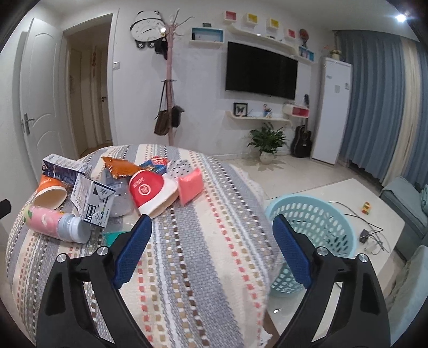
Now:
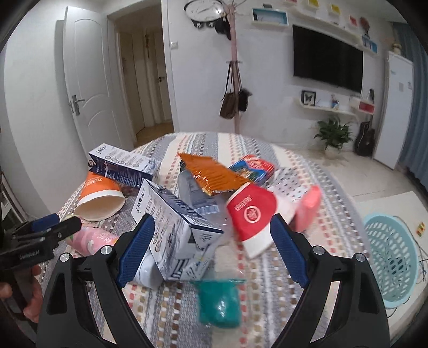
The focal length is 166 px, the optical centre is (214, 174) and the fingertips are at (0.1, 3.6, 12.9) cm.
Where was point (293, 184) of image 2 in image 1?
[185, 171]
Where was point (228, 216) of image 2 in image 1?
[129, 192]
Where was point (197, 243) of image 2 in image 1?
[99, 196]
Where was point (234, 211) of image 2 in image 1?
[132, 188]
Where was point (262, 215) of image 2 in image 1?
[151, 190]
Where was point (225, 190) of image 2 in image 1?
[127, 175]
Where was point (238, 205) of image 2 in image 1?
[135, 184]
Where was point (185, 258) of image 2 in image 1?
[92, 205]
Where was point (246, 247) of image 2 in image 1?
[140, 211]
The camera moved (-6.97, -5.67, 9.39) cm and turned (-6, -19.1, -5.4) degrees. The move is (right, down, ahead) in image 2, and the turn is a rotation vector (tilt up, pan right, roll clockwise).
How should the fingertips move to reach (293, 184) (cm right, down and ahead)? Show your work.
Match in image 1: (185, 171)
Lens distortion: too large to triangulate
Depth by eye ≈ 23.9 cm
Right of the camera ≈ 12.5 cm
Down from the camera ≈ 1.6 cm
Offset = (right, down, depth) − fingertips = (12.5, 1.6, 23.9) − (0.1, 3.6, 12.9) = (12.4, -2.0, 11.0) cm
Between the fingers? no
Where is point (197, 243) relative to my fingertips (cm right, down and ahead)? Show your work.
Match in image 1: (99, 196)
Lens distortion: significant, but it mostly cancels in the depth
With the camera's turn undone = (99, 196) rotated by (6, 19.1, 5.4) degrees = (167, 170)
Parallax in y = 170 − 243 = -73 px
Pixels from centre = 170 − 174 = -4 px
Depth = (focal length × move down − pixels from centre × move ahead) ÷ parallax = (166 × (-5.67) − (-4) × 9.39) ÷ (-73) = (-941.22 − (-37.56)) ÷ (-73) = -903.66 ÷ (-73) = 12.4 cm
Right of the camera ≈ -1.3 cm
Down from the camera ≈ 5.6 cm
Offset = (right, down, depth) − fingertips = (-1.3, 5.6, 12.4) − (0.1, 3.6, 12.9) = (-1.4, 2.0, -0.5) cm
Between the fingers? maybe
